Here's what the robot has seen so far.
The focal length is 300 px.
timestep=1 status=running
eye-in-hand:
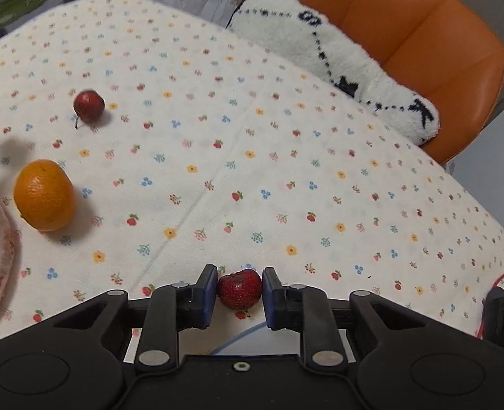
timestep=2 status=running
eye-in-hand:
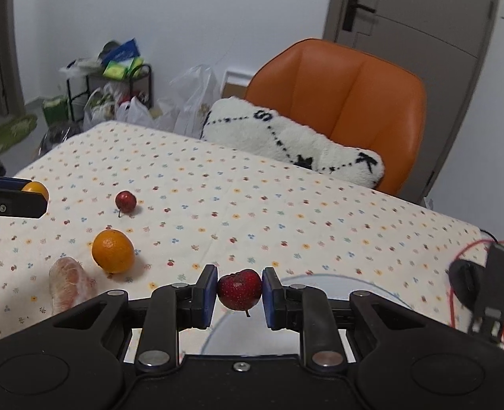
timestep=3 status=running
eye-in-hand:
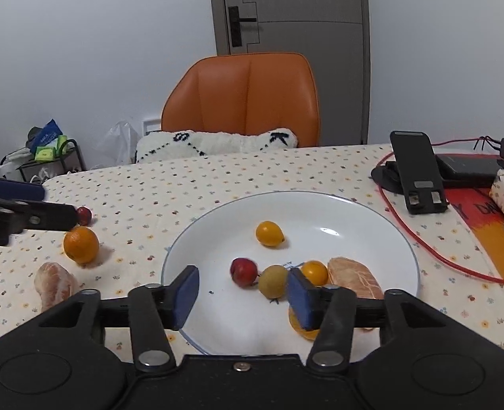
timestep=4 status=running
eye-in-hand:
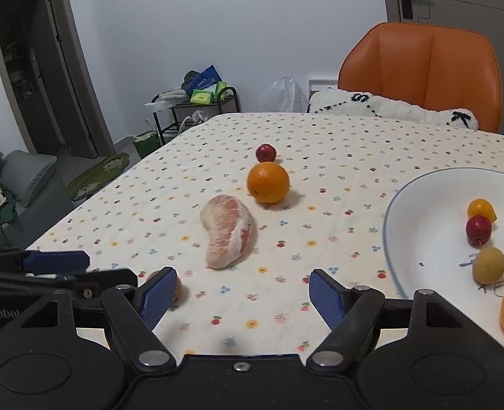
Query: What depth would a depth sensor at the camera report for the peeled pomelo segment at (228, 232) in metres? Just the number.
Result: 0.250
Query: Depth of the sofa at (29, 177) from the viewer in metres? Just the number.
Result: 1.264
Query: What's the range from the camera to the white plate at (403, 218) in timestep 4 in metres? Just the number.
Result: 0.205
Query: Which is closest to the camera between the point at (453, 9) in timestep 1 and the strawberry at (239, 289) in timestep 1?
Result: strawberry at (239, 289) in timestep 1
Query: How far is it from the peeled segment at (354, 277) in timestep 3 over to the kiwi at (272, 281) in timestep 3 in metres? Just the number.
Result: 0.064
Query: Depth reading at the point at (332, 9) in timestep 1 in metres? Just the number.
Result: 0.509
